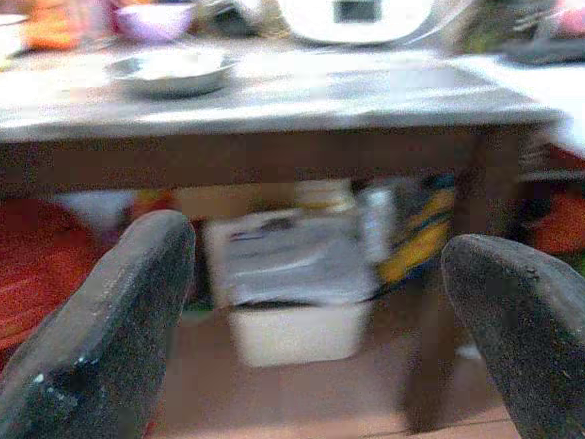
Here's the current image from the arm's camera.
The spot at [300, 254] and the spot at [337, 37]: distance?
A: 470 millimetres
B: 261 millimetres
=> A
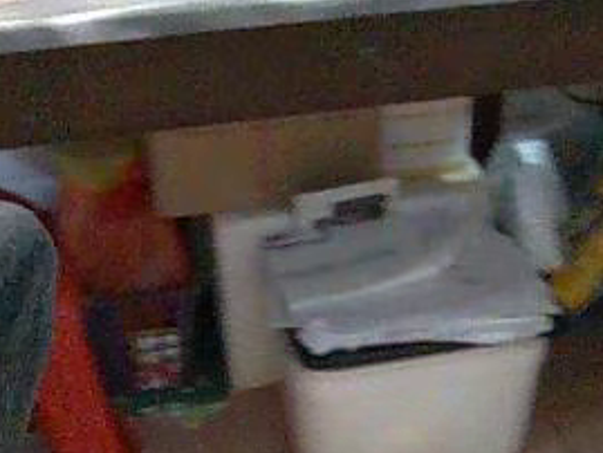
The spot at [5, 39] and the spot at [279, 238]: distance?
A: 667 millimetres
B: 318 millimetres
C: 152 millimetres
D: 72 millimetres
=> A
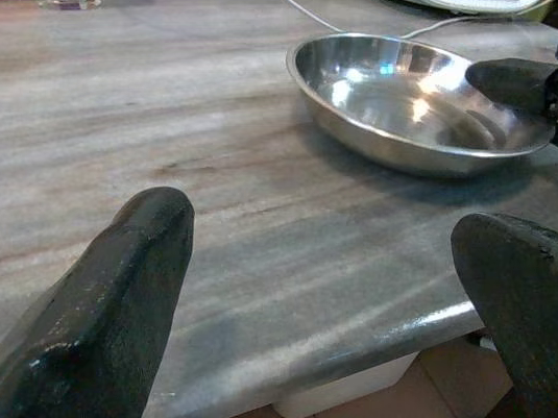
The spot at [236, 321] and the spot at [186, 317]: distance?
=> 16 millimetres
